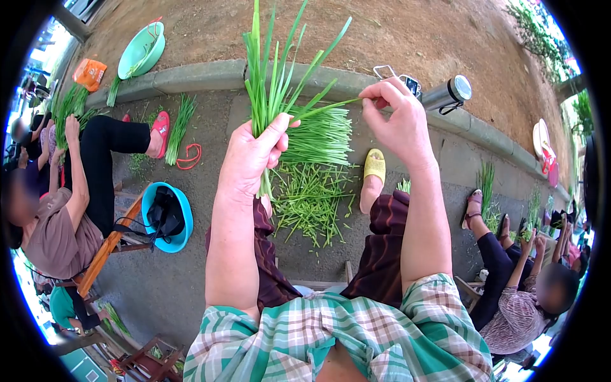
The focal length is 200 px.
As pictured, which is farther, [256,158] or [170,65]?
[170,65]

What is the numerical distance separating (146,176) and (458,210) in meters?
1.681

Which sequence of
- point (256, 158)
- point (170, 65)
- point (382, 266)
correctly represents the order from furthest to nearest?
1. point (170, 65)
2. point (382, 266)
3. point (256, 158)

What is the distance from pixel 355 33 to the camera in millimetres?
688

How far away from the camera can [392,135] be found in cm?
23.3

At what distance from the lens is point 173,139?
0.783 m

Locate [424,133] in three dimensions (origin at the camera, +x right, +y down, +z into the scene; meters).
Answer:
(0.163, -0.065, 0.220)

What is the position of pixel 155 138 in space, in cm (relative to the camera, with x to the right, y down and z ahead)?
(-70.1, -20.6, 72.2)

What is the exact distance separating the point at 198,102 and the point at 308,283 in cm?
94.2

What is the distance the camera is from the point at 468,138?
717mm

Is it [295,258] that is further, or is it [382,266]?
[295,258]

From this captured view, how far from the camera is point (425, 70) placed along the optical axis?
69.4 centimetres

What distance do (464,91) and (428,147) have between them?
0.472 meters

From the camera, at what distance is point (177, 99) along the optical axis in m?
0.786

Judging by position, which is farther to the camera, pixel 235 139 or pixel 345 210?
pixel 345 210

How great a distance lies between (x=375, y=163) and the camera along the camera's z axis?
29.25 inches

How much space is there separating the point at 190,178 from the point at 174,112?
361mm

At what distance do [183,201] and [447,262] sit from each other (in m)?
0.875

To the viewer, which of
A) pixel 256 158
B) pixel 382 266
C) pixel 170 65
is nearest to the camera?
pixel 256 158

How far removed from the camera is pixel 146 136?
0.625 meters

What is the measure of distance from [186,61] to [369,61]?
84.5 centimetres

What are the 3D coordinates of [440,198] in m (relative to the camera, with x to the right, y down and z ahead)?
(0.198, 0.024, 0.230)

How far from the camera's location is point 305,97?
772 mm
